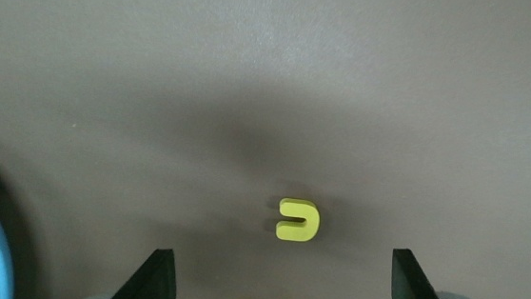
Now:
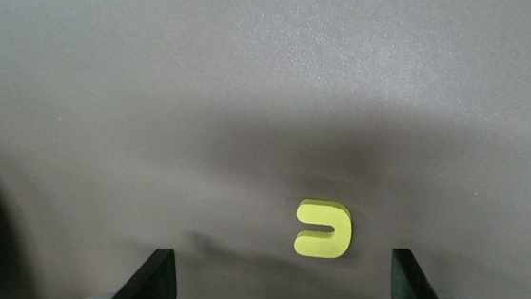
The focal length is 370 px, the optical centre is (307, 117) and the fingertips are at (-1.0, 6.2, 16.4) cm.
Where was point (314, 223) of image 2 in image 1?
[292, 216]
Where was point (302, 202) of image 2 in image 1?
[282, 200]
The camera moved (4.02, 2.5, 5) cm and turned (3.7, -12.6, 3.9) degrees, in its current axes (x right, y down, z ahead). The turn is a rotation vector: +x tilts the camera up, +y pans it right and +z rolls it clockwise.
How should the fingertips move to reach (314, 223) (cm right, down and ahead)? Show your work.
Match in image 1: (292, 216)
Lens distortion: small
Corrected for the turn = (292, 216) rotated by (-3.7, 12.6, -3.9) degrees = (383, 242)
Disparity in x = 383 − 314 = 69 px
Pixels from centre = 383 − 307 = 76 px
Depth = (focal length × move right − pixels from centre × move ahead) ÷ disparity = (370 × 4.02 − 76 × 5) ÷ 69 = (1487.4 − 380) ÷ 69 = 1107.4 ÷ 69 = 16.0 cm
Right of the camera = (x − centre x) × depth ÷ focal length = (314 − 307) × 16.0 ÷ 370 = 0.3 cm
Down from the camera = (y − centre y) × depth ÷ focal length = (223 − 117) × 16.0 ÷ 370 = 4.6 cm
Offset = (right, down, depth) − fingertips = (0.3, 4.6, 16.0) − (-1.0, 6.2, 16.4) = (1.3, -1.6, -0.4) cm
Is that point where the fingertips would close? maybe
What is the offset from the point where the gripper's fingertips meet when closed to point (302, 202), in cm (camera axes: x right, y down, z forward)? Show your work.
Match in image 1: (282, 200)
Lens distortion: small
Corrected for the turn = (282, 200) rotated by (-3.7, 12.6, -3.9) degrees = (371, 225)
Disparity in x = 371 − 302 = 69 px
Pixels from centre = 371 − 307 = 64 px
Depth = (focal length × move right − pixels from centre × move ahead) ÷ disparity = (370 × 4.02 − 64 × 5) ÷ 69 = (1487.4 − 320) ÷ 69 = 1167.4 ÷ 69 = 16.9 cm
Right of the camera = (x − centre x) × depth ÷ focal length = (302 − 307) × 16.9 ÷ 370 = -0.2 cm
Down from the camera = (y − centre y) × depth ÷ focal length = (202 − 117) × 16.9 ÷ 370 = 3.9 cm
Offset = (right, down, depth) − fingertips = (-0.2, 3.9, 16.9) − (-1.0, 6.2, 16.4) = (0.8, -2.3, 0.5) cm
Is that point where the fingertips would close? no
